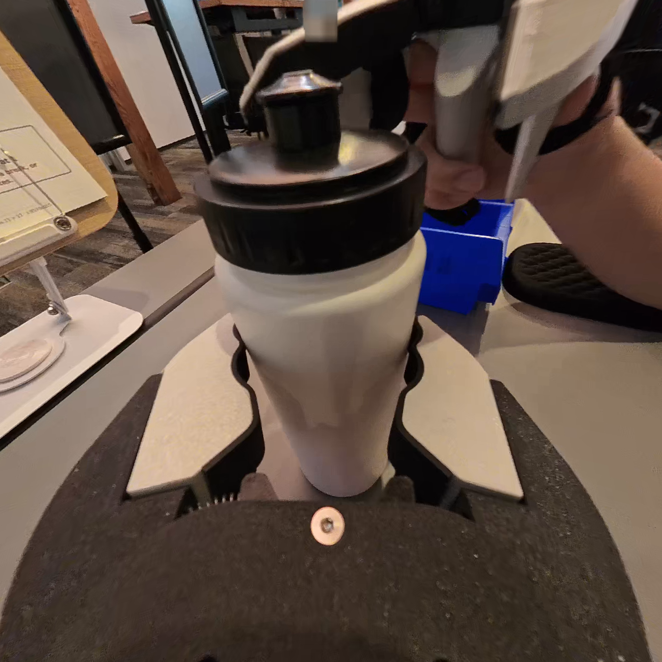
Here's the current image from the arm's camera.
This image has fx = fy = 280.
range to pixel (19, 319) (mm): 1624
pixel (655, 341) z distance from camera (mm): 275
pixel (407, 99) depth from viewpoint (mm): 142
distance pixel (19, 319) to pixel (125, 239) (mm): 933
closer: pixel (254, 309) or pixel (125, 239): pixel (254, 309)
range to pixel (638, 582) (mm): 160
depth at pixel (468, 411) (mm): 77
